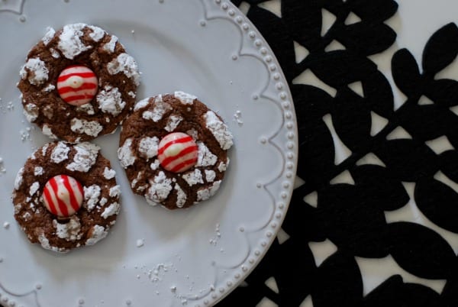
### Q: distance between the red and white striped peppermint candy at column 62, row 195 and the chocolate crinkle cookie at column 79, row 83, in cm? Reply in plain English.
In the real scene, the red and white striped peppermint candy at column 62, row 195 and the chocolate crinkle cookie at column 79, row 83 are separated by 5.9 cm, point to point.

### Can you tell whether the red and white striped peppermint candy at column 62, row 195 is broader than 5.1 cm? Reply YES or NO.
NO

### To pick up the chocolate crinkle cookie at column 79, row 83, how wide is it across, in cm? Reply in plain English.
From the image, the width of the chocolate crinkle cookie at column 79, row 83 is estimated at 6.2 cm.

